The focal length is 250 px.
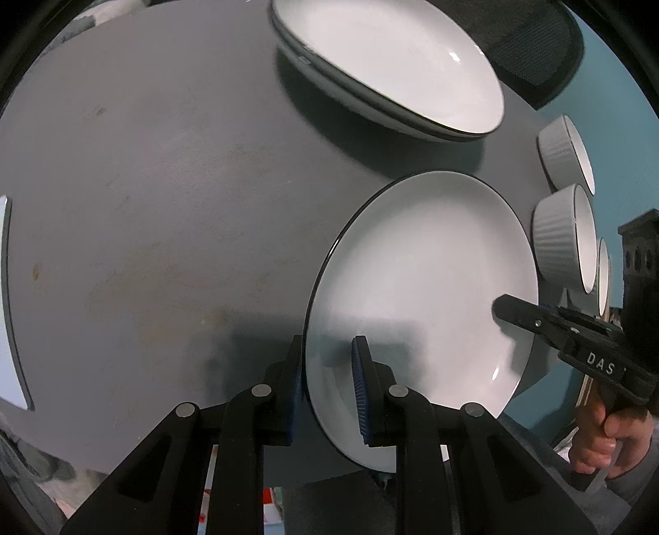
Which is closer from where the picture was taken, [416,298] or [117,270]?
[117,270]

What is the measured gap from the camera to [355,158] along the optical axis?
0.130 m

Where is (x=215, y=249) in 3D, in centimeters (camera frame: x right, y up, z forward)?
(-5.3, 1.3, 10.9)

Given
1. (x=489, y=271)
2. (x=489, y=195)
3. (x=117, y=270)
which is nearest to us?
(x=117, y=270)

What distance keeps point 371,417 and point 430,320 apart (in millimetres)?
85

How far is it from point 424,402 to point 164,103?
186mm

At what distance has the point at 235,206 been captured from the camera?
0.366 ft

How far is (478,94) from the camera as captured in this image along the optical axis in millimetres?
123

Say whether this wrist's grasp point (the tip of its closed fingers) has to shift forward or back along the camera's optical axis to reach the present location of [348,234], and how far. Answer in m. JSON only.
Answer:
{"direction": "back", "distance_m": 0.024}

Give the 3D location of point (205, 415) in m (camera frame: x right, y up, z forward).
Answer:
(-0.041, -0.046, 0.068)

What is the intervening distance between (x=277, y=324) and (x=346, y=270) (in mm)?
43

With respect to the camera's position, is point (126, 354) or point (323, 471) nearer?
point (126, 354)

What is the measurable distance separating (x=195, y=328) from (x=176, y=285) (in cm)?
2.2

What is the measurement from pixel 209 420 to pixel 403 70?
235 millimetres

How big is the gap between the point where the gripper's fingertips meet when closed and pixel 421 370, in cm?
6.0

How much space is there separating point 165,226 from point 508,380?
0.233 meters

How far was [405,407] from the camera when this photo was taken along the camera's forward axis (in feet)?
0.221

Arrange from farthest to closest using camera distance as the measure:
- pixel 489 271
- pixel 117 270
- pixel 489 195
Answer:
1. pixel 489 271
2. pixel 489 195
3. pixel 117 270

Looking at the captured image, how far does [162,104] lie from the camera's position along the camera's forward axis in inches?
3.68

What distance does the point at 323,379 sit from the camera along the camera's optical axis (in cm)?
10.7

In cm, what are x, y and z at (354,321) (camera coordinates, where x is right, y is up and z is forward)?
(1.3, -2.1, 12.0)

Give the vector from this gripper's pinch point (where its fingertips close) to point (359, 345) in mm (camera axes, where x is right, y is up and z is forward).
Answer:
(14, 6, -26)

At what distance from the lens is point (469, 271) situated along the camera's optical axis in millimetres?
143

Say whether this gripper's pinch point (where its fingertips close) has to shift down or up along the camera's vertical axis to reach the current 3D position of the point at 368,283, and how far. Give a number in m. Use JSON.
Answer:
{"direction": "up", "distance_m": 0.032}

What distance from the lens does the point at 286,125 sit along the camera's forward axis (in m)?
0.117

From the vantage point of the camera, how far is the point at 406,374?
0.133 m
